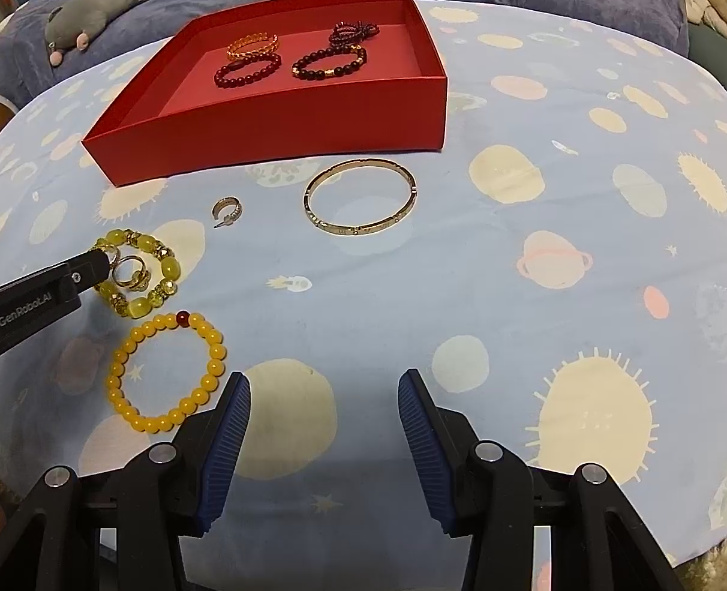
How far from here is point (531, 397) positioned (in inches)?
5.43

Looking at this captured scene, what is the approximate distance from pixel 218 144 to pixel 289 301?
11.5 centimetres

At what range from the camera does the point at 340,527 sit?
120mm

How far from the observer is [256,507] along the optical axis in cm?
12.4

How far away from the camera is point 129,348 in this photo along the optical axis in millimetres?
161

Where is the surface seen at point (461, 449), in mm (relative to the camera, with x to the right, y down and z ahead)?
(24, 37, 83)

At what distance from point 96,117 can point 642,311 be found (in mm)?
514

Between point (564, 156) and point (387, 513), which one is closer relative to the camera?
point (387, 513)

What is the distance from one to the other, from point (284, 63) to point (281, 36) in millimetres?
81

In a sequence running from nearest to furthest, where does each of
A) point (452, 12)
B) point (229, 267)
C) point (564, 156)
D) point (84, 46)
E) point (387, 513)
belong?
1. point (387, 513)
2. point (229, 267)
3. point (564, 156)
4. point (452, 12)
5. point (84, 46)

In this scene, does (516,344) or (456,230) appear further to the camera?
(456,230)

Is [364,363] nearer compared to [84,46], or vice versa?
[364,363]

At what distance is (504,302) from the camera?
0.160 meters

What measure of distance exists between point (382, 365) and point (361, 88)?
13.8cm

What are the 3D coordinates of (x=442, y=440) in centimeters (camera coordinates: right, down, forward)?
(2.0, 3.5, 8.6)

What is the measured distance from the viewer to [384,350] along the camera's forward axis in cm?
15.4

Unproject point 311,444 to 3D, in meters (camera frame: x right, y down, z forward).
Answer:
(-0.019, 0.058, 0.137)

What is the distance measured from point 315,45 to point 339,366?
323 millimetres

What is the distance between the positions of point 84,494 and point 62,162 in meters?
0.369

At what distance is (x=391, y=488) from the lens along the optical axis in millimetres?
126

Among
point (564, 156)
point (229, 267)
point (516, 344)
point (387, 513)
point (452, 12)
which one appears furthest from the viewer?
point (452, 12)

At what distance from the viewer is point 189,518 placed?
60 mm

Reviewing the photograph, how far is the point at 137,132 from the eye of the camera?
0.613 ft
